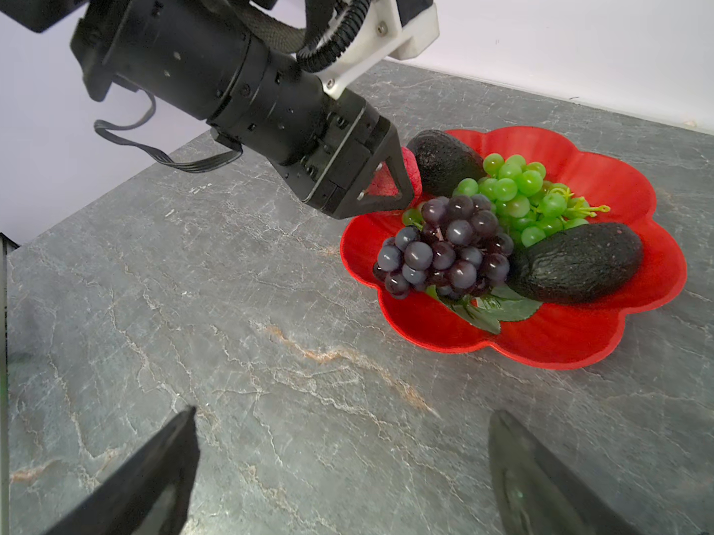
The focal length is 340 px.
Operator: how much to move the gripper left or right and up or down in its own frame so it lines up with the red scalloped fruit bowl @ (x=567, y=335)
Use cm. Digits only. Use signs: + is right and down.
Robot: 16.0, 7.4
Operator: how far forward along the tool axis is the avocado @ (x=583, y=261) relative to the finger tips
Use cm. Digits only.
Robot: 14.1
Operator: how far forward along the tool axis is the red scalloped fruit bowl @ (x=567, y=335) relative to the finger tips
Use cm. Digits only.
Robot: 11.6
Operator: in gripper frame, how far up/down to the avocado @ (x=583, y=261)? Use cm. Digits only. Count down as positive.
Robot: 3.2
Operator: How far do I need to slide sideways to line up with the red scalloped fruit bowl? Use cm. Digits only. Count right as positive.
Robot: 16.0
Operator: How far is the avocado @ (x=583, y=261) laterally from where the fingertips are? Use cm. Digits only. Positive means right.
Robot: 17.3
